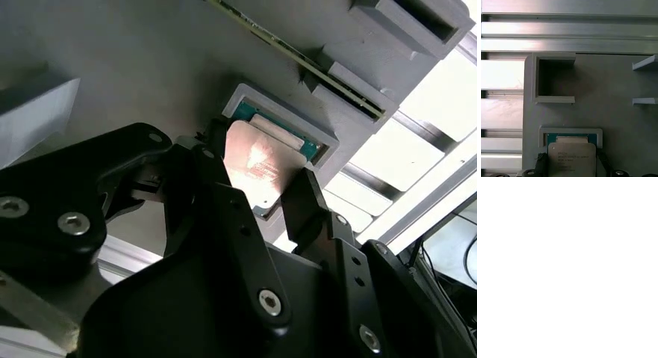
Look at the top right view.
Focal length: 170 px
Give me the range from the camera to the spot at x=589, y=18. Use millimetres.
Around 182 mm.
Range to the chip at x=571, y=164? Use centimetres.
Around 14.8 cm.
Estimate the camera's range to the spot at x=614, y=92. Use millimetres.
Around 171 mm.
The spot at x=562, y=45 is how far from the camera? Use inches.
Around 7.0 in.
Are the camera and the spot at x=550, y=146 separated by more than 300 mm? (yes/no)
No.
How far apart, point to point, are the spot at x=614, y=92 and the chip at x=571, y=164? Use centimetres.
Around 7.9 cm.
